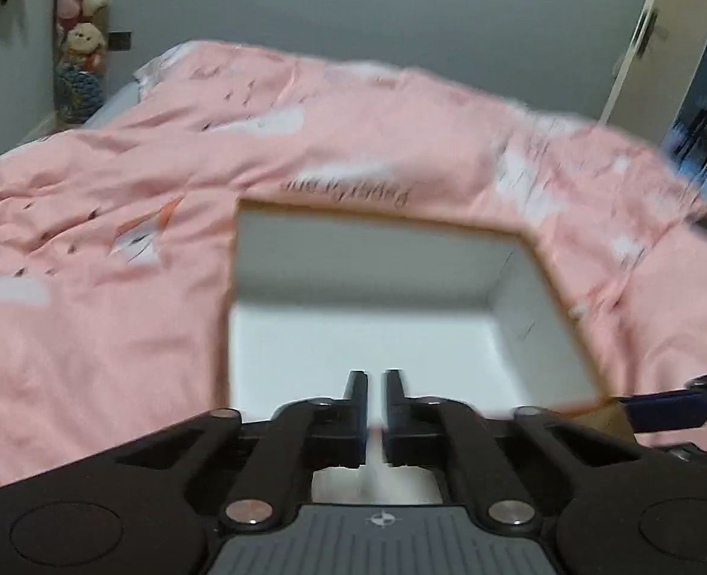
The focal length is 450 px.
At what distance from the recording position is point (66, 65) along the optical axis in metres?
1.490

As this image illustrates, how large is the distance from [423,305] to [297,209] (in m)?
0.184

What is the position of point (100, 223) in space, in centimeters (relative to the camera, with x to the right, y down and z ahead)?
(-28.9, -7.0, 44.8)

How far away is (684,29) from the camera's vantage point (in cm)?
151.1

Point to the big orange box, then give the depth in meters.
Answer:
[536, 259], 0.427 meters

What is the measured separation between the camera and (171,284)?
0.404 meters

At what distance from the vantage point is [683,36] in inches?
60.74

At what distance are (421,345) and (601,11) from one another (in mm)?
2193

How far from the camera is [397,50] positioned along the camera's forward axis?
1.854m

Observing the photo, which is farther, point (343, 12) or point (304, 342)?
point (343, 12)

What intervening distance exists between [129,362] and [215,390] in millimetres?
79

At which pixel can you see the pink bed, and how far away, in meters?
[81, 294], 0.369 meters

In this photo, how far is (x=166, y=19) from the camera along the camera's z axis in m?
1.626

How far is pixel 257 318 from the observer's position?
1.403ft

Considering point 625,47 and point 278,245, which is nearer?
point 278,245

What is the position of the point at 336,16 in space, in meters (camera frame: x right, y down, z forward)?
(-0.094, -1.202, 1.731)

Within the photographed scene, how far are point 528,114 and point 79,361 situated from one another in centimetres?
120.9

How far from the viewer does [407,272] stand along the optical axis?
46.7 centimetres

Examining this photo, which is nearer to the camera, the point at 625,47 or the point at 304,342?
the point at 304,342
